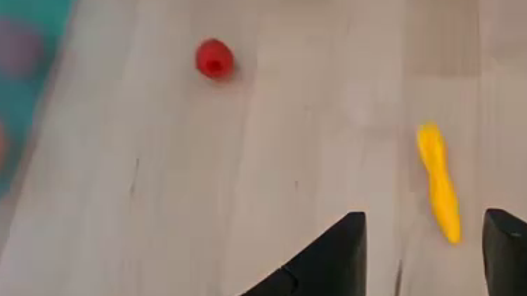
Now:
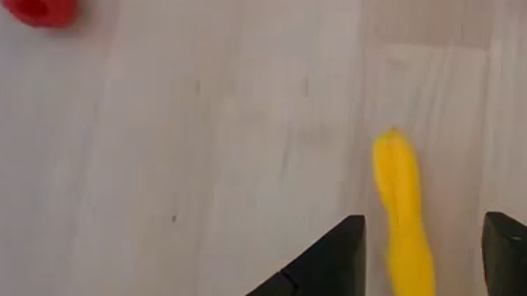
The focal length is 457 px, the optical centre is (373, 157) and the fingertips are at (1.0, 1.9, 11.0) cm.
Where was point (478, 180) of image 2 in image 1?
[479, 150]
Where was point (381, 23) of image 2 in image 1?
[414, 63]
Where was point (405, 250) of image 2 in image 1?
[440, 189]
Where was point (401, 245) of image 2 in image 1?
[437, 186]
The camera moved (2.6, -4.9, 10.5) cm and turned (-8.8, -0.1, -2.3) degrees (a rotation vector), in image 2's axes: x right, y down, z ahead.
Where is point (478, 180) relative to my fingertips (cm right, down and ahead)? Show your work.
Same point in image 1: (479, 150)
Lens distortion: small
Corrected for the turn = (479, 150) rotated by (8.8, 0.1, 2.3) degrees = (483, 83)
Disparity in y = 83 - 180 = -97 px
Pixels from centre = 83 - 157 = -74 px
Depth = (focal length * move down - pixels from centre * move ahead) / disparity = (457 * (-4.9) - (-74) * 10.5) / (-97) = (-2239.3 - (-777)) / (-97) = -1462.3 / (-97) = 15.1 cm
Right of the camera = (x - centre x) * depth / focal length = (478 - 373) * 15.1 / 457 = 3.5 cm
Down from the camera = (y - centre y) * depth / focal length = (180 - 157) * 15.1 / 457 = 0.8 cm
Offset = (right, down, depth) - fingertips = (3.5, 0.8, 15.1) - (1.0, 1.9, 11.0) = (2.5, -1.1, 4.1) cm
Would closing now pinch that exact spot? no
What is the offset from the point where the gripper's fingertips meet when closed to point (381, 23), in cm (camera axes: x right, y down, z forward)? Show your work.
Same point in image 1: (414, 63)
Lens distortion: small
Corrected for the turn = (414, 63) rotated by (8.8, 0.1, 2.3) degrees = (422, -11)
Disparity in x = 422 - 381 = 41 px
Pixels from centre = 422 - 373 = 49 px
Depth = (focal length * move right - pixels from centre * move ahead) / disparity = (457 * 2.6 - 49 * 10.5) / 41 = (1188.2 - 514.5) / 41 = 673.7 / 41 = 16.4 cm
Right of the camera = (x - centre x) * depth / focal length = (381 - 373) * 16.4 / 457 = 0.3 cm
Down from the camera = (y - centre y) * depth / focal length = (23 - 157) * 16.4 / 457 = -4.8 cm
Offset = (right, down, depth) - fingertips = (0.3, -4.8, 16.4) - (1.0, 1.9, 11.0) = (-0.7, -6.7, 5.4) cm
Would closing now pinch that exact spot? no
